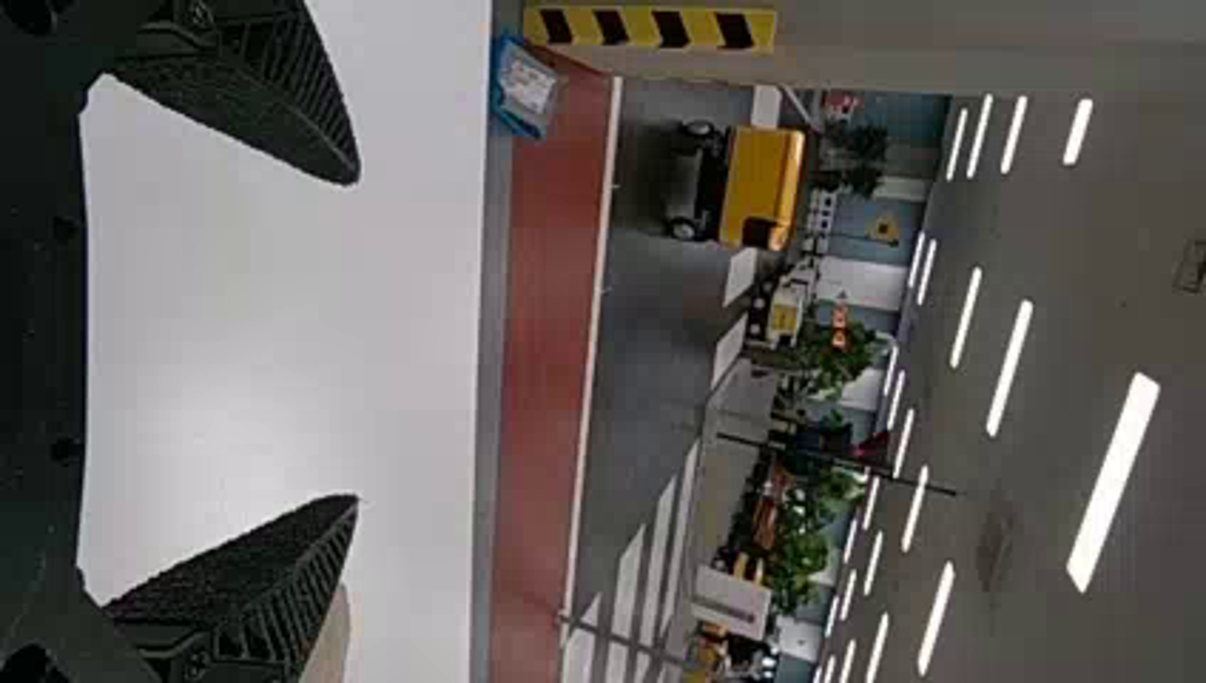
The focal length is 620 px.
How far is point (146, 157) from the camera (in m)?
0.272
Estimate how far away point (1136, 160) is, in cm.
392.4
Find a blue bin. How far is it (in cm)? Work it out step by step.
Location: (524, 86)
Edges: (521, 133), (528, 51)
Apparent span = √((528 - 521)² + (133 - 51)²) = 82 px
Actual span ≈ 24.4 cm
Depth = focal length · actual span / apparent span = 620 · 24.4 / 82 = 184.5 cm
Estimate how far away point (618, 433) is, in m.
4.026
